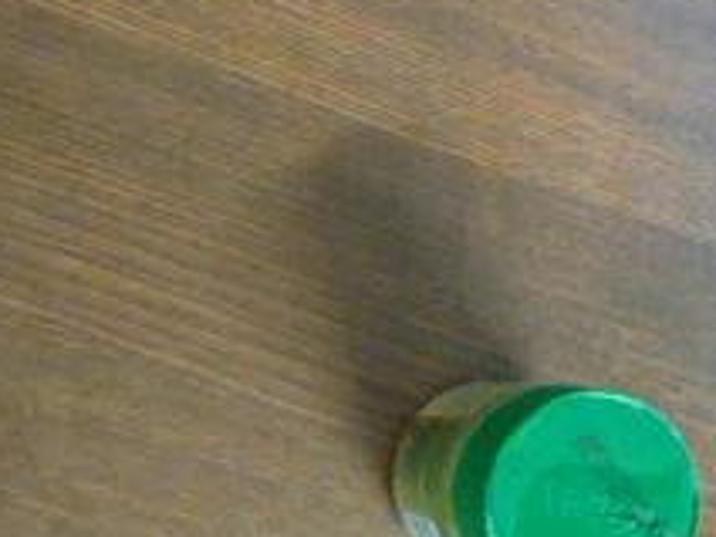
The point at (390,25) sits 40.4 centimetres from the camera.
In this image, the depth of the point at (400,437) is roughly 39.0 centimetres.
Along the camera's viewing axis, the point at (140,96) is 37.6 centimetres out.
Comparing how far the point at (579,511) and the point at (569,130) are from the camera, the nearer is the point at (579,511).
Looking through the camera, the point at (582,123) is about 42.2 centimetres away.
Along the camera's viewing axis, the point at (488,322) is 40.4 centimetres out.
